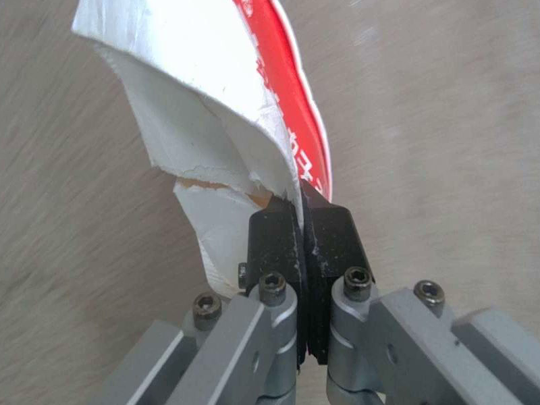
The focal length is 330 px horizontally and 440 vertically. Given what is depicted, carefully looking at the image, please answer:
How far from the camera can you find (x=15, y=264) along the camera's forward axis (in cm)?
20.3

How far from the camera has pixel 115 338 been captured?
0.22 metres

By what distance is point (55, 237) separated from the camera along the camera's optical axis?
212 mm

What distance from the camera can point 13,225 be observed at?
0.20m

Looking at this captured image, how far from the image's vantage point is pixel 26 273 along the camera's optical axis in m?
0.21

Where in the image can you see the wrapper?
(230, 89)

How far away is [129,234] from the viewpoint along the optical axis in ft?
0.71

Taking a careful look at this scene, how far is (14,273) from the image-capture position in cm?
20.3

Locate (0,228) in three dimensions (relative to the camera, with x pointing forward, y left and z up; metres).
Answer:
(0.199, 0.167, -0.012)

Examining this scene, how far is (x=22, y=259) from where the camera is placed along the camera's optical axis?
8.07 inches

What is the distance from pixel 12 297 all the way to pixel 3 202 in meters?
0.04

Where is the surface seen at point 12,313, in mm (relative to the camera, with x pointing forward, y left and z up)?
(200, 159, -52)
